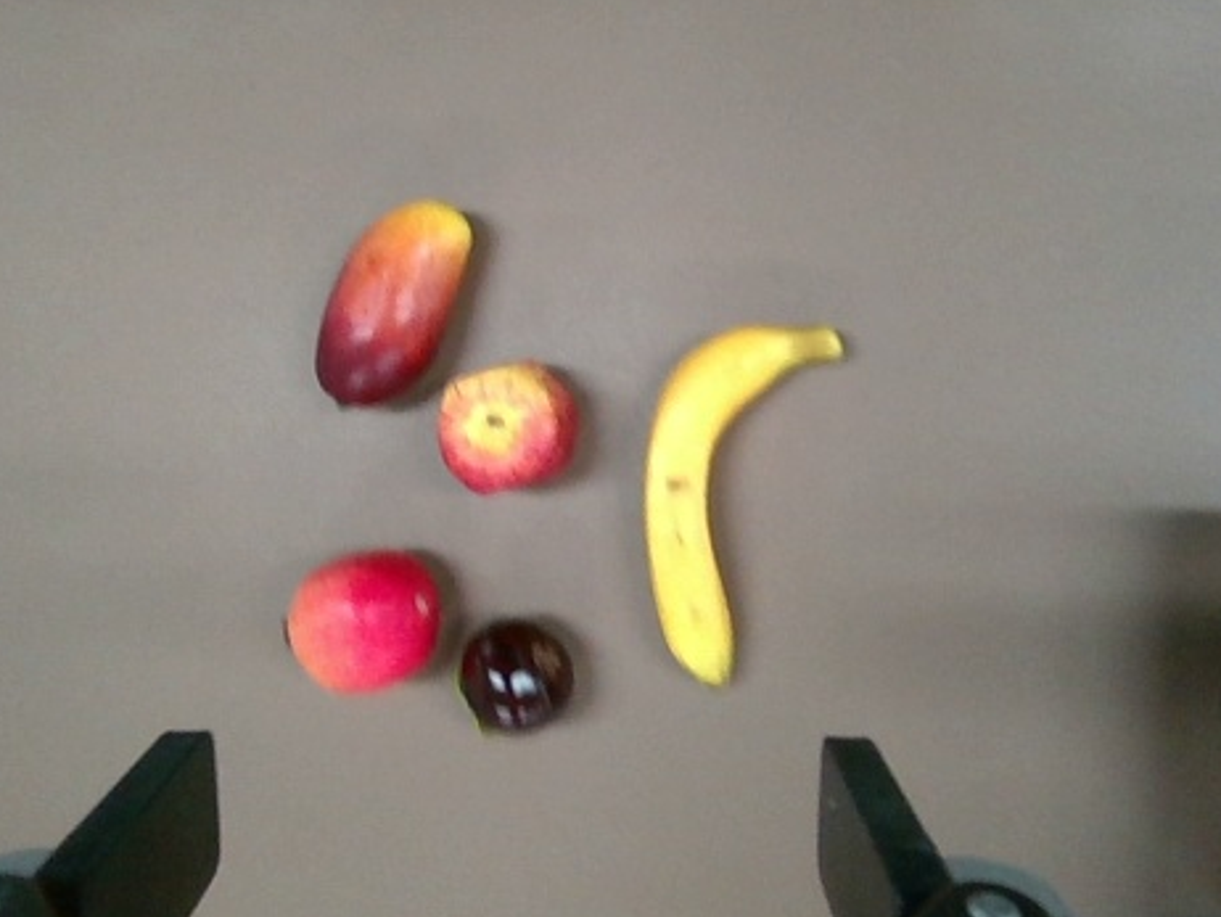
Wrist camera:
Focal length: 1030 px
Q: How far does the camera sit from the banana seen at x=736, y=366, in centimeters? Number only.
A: 51.5
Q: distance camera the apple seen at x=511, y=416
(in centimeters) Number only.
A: 50.9
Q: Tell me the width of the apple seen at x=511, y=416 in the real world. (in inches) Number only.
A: 2.8
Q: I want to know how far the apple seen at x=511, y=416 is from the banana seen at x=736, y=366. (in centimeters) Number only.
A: 11.5
